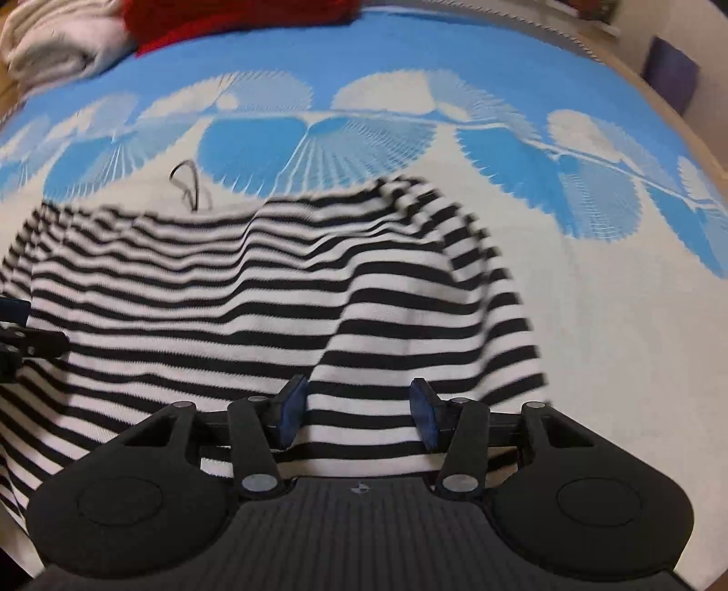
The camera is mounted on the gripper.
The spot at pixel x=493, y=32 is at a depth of 25 inches.
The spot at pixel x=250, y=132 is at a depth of 13 inches.
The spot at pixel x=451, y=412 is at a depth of 4 inches.
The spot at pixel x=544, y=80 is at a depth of 19 inches.
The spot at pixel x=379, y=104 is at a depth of 14 inches.
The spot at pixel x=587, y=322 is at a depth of 9 inches.
